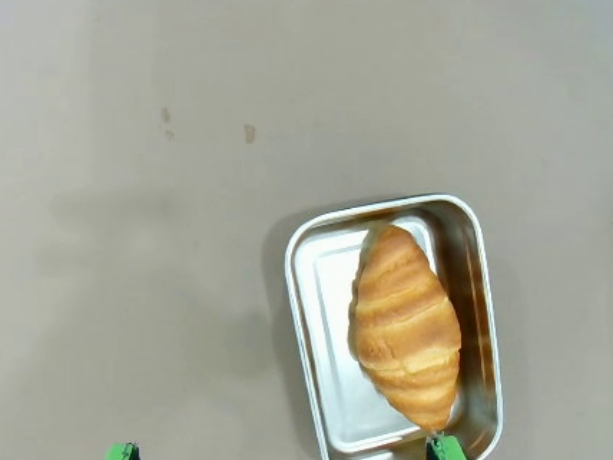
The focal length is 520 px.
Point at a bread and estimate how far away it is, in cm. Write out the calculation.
Pixel: (407, 330)
Opposite edges: (399, 410), (415, 242)
Size in the image = √((415 − 399)² + (410 − 242)²) = 169 px
Real size ≈ 11.3 cm
Depth = focal length × real size ÷ size in the image = 520 × 11.3 ÷ 169 = 34.8 cm
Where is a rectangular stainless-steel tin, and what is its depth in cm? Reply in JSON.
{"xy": [373, 449], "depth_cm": 37.7}
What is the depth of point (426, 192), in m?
0.353
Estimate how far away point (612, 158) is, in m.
0.360
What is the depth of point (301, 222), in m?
0.351
